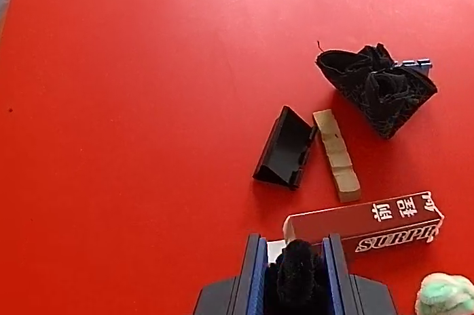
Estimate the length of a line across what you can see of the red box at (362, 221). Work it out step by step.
Physical size ≈ 2.5 cm
Opposite edges: (359, 203), (368, 252)
Apparent size = sqrt((368 - 359)^2 + (252 - 203)^2) = 50 px
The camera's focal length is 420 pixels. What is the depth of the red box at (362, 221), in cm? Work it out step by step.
Distance = focal length * physical size / apparent size = 420 * 2.5 / 50 = 21.0 cm
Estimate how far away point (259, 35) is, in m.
0.283
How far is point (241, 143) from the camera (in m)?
0.235
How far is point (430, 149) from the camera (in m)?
0.246
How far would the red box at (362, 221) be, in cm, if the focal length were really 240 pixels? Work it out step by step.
Distance = focal length * physical size / apparent size = 240 * 2.5 / 50 = 12.0 cm
